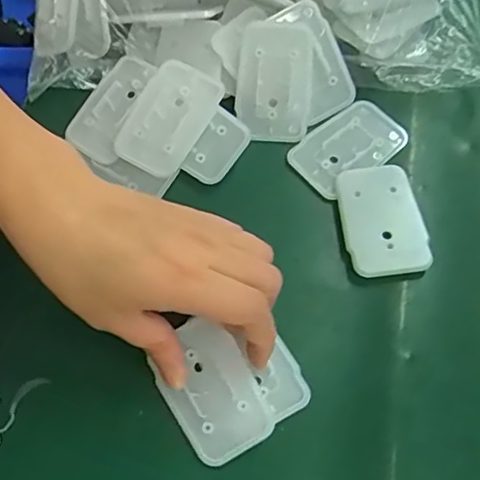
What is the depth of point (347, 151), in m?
0.341
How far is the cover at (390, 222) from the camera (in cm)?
32.5
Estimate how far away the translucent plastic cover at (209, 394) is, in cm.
29.2
